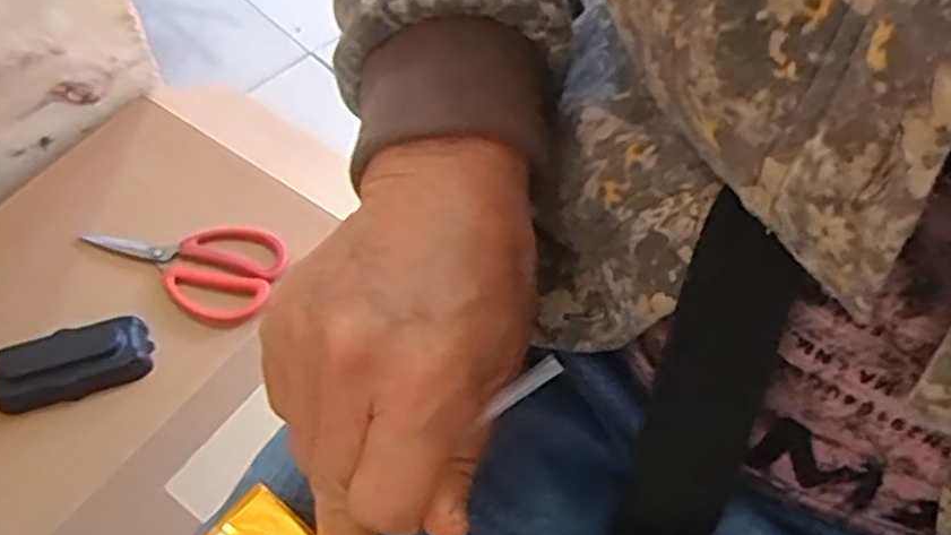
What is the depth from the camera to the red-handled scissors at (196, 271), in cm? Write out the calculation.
Edge pixels: (80, 241), (282, 241)
Physical size across the view ≈ 15.9 cm
Size in the image = 282 - 80 = 202 px
Focal length ≈ 850 px
Distance = focal length · physical size / size in the image = 850 · 15.9 / 202 = 66.9 cm
